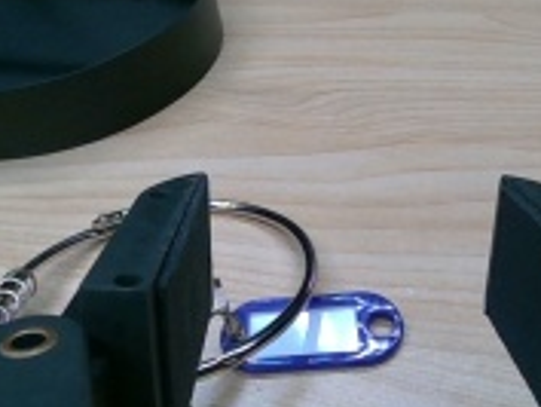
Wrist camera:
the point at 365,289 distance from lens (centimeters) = 18
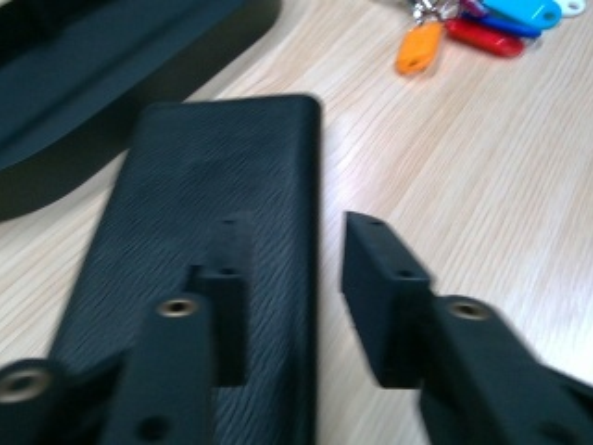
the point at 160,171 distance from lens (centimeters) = 18
